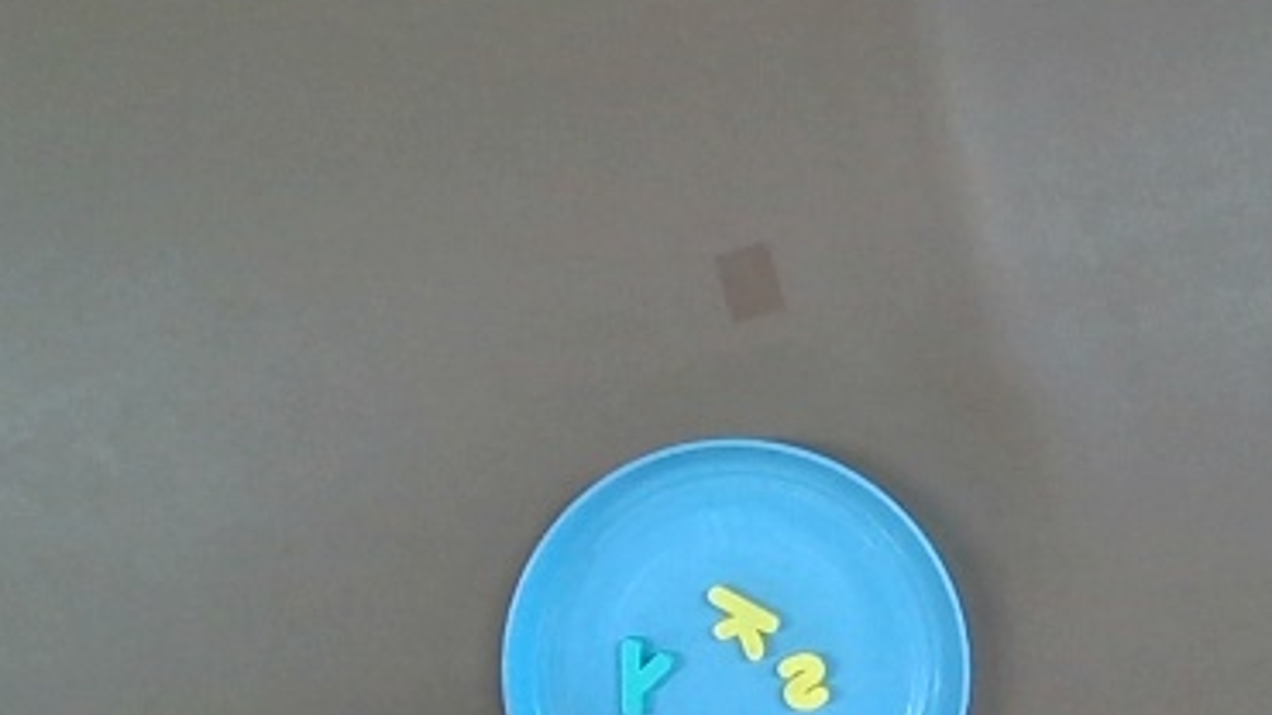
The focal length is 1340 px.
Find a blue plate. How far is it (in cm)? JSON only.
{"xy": [733, 637], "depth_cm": 57.8}
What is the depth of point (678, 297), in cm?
57.9
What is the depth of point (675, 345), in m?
0.580
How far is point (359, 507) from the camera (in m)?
0.587
